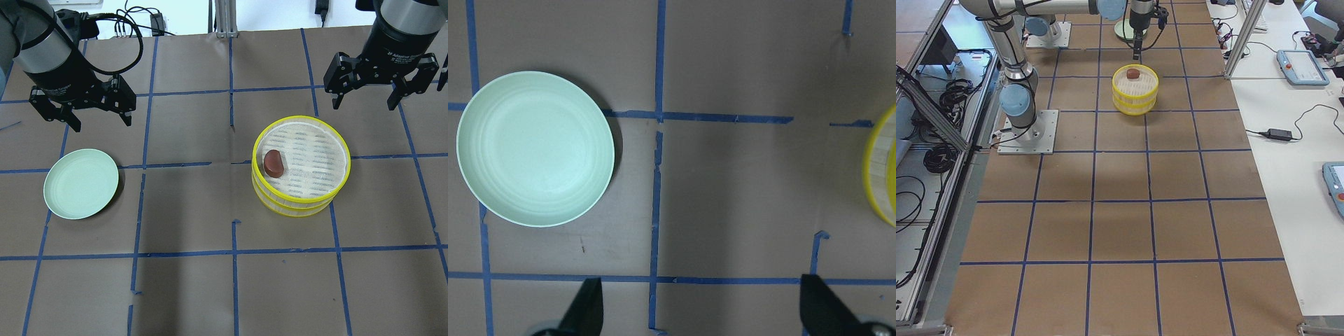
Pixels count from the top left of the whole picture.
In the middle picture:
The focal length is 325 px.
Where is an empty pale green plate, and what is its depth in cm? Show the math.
Location: (535, 148)
Opposite edges: (456, 149), (614, 149)
Span in the image = 614 - 456 = 158 px
Physical span ≈ 20.1 cm
Distance = focal length * physical span / span in the image = 325 * 20.1 / 158 = 41.3 cm
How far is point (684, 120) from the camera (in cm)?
44.6
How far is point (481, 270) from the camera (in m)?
0.47
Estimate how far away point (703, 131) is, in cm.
45.0
